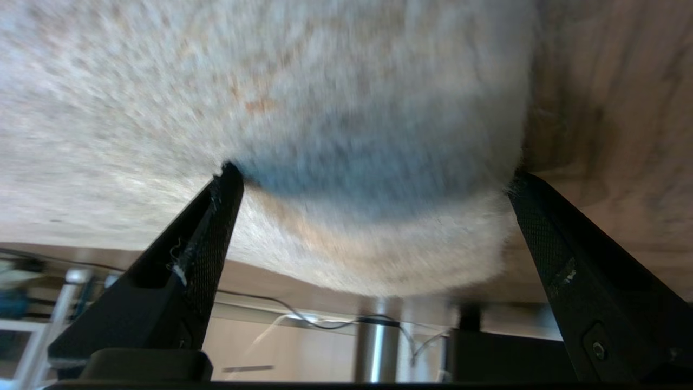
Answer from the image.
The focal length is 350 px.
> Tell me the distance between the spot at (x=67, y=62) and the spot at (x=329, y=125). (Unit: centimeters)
7.5 cm
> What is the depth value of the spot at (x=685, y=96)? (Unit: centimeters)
9.2 cm
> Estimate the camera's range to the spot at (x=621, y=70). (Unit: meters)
0.086 m
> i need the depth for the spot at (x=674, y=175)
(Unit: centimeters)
12.6 cm
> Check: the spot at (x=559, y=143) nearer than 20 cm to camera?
Yes
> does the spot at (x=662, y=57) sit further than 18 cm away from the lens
No
